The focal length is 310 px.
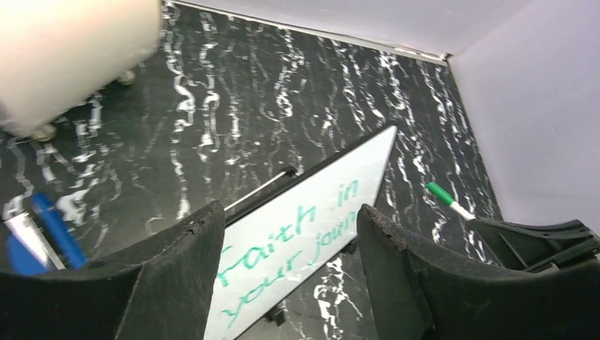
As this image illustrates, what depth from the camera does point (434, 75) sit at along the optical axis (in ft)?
2.592

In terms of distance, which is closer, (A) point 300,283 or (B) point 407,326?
(B) point 407,326

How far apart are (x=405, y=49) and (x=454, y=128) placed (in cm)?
23.2

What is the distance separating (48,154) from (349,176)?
35.9 cm

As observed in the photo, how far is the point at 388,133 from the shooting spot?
357 millimetres

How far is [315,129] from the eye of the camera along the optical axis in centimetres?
55.6

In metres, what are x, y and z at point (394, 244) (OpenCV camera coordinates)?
(0.033, 0.023, 0.100)

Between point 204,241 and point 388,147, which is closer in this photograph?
point 204,241

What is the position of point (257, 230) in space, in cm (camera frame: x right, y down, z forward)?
(-3.2, 5.1, 27.1)

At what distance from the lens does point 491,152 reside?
76.6cm

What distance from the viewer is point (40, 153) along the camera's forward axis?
35.9 centimetres

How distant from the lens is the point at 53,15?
22.3 centimetres

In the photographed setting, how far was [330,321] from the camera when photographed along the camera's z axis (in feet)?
1.472

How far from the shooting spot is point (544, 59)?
26.42 inches

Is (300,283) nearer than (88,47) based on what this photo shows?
No

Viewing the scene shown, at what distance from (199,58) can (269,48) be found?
138mm

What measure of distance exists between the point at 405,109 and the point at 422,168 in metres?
0.141
